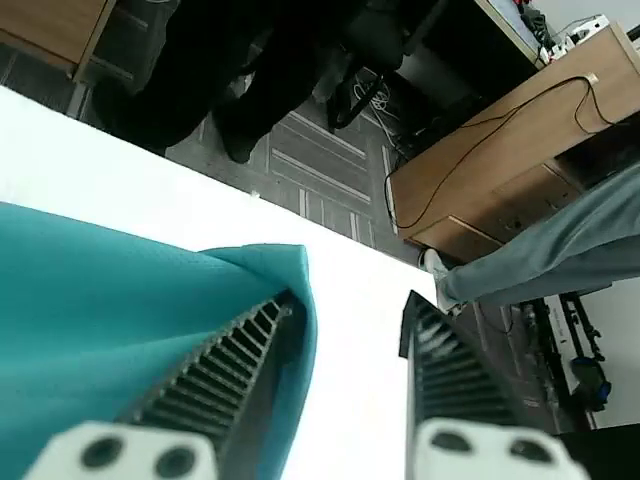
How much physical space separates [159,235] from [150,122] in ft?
3.12

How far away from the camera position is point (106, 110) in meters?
1.22

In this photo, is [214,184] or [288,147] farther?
[288,147]

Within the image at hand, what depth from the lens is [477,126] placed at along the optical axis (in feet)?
5.60

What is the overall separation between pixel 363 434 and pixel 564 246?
1323 mm

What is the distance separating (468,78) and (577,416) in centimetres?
172.8

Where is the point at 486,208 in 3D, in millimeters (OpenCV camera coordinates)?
(583, -119, 1680)

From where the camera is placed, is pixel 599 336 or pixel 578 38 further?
pixel 599 336

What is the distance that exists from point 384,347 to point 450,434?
1.070ft

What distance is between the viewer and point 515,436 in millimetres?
77

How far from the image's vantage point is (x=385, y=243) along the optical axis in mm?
1759

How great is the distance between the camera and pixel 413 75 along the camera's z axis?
7.342 feet

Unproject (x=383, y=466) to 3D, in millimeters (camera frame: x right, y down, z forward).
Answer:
(40, 170, 341)

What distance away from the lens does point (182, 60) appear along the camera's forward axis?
99.9 centimetres

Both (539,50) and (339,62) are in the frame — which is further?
(339,62)

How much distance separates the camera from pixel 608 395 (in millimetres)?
2114

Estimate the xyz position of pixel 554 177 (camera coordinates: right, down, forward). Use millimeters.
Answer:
(768, -215, 1547)

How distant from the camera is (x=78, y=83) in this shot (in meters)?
1.20

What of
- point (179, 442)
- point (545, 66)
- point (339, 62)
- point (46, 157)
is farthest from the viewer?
point (339, 62)

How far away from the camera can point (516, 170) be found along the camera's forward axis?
1.53 m

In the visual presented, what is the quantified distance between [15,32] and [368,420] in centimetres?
125.4

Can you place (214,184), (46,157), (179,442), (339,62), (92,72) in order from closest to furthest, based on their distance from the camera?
(179,442), (46,157), (214,184), (92,72), (339,62)

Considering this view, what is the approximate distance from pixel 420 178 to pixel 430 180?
0.06m
